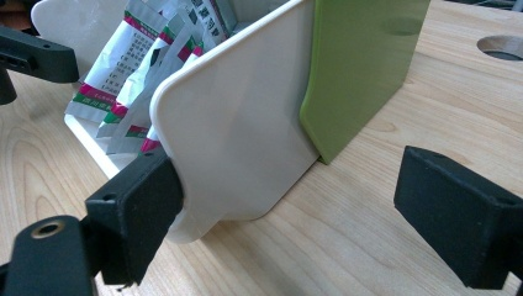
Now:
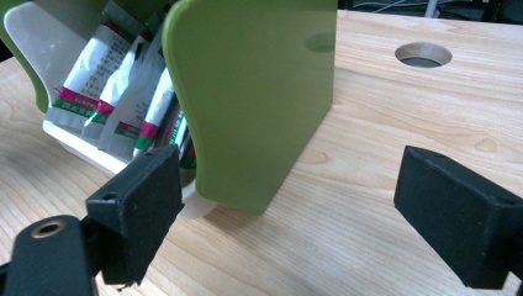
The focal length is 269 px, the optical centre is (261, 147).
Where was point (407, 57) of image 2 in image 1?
[489, 50]
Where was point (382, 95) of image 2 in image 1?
[458, 81]
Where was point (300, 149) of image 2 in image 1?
[370, 116]
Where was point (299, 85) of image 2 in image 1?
[387, 51]
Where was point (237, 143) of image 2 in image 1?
[335, 85]
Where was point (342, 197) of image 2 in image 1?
hidden
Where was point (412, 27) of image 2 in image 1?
[501, 20]
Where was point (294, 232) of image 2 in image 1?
[358, 183]
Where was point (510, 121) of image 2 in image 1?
out of view
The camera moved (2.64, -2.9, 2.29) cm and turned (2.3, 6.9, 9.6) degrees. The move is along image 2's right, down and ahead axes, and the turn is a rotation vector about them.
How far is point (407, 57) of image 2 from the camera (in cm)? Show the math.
In image 1: (489, 50)
Lens distortion: small
Corrected for the turn = (489, 50) rotated by (-2.3, -6.9, -9.6) degrees = (420, 39)
Disparity in y = 39 − 57 = -18 px
Pixels from centre = 39 − 147 = -108 px
Depth = (focal length × move down − pixels from centre × move ahead) ÷ disparity = (269 × (-2.9) − (-108) × 2.29) ÷ (-18) = (-780.1 − (-247.32)) ÷ (-18) = -532.78 ÷ (-18) = 29.6 cm
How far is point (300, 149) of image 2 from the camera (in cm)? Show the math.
In image 1: (370, 116)
Lens distortion: small
Corrected for the turn = (370, 116) rotated by (-2.3, -6.9, -9.6) degrees = (328, 114)
Disparity in y = 114 − 149 = -35 px
Pixels from centre = 114 − 147 = -33 px
Depth = (focal length × move down − pixels from centre × move ahead) ÷ disparity = (269 × (-2.9) − (-33) × 2.29) ÷ (-35) = (-780.1 − (-75.57)) ÷ (-35) = -704.53 ÷ (-35) = 20.1 cm
